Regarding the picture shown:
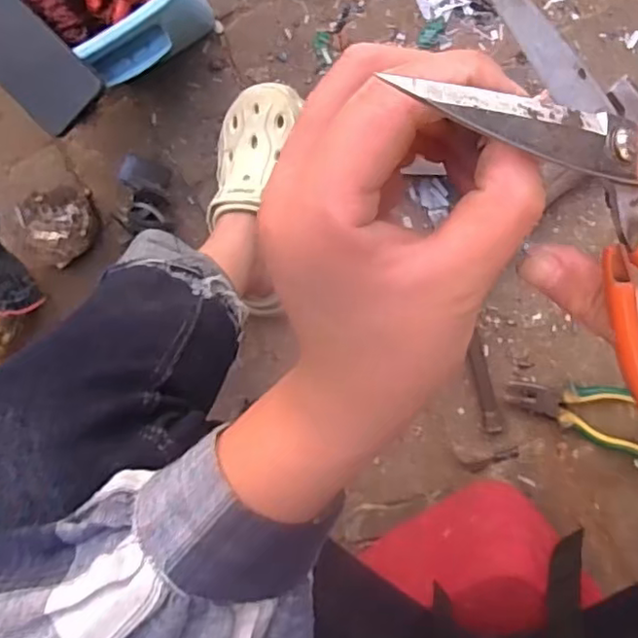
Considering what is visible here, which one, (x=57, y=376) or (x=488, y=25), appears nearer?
(x=57, y=376)

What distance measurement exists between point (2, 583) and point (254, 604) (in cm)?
9.0

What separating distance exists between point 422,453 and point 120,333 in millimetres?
479

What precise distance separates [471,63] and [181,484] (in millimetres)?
179

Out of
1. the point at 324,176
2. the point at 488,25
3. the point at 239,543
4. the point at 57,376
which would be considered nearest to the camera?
the point at 324,176

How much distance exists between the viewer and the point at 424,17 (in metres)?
0.659

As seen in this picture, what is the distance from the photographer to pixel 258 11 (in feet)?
2.293

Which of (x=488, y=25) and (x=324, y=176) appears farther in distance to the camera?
(x=488, y=25)

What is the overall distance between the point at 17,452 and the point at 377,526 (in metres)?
0.574

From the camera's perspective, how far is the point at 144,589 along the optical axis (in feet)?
0.796

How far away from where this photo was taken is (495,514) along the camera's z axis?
0.612m

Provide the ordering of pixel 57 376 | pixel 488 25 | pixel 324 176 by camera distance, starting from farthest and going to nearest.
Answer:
pixel 488 25, pixel 57 376, pixel 324 176

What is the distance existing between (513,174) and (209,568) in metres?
0.172

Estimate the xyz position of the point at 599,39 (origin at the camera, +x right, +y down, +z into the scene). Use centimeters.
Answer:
(31.6, -31.6, 61.0)

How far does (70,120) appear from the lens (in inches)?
24.34

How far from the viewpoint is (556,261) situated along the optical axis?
192mm

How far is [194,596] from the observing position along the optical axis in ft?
0.802

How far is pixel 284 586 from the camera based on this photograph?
26.7 cm

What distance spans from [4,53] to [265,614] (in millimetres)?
579

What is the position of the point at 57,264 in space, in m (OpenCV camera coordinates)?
(-0.317, -0.080, 0.829)

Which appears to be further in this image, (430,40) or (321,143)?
(430,40)

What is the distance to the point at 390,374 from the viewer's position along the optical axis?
0.615 feet

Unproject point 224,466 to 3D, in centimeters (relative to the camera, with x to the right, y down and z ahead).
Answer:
(-3.0, 4.9, 23.4)
